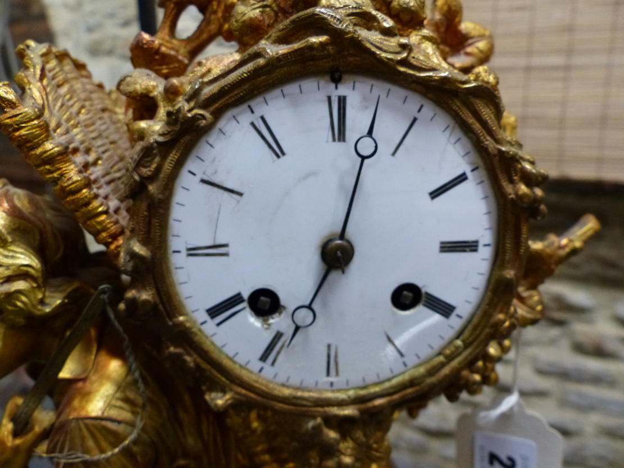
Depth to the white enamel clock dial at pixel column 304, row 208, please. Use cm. 19.6cm
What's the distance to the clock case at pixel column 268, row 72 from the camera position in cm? 19.0cm
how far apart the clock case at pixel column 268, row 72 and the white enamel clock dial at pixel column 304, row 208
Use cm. 3.8cm
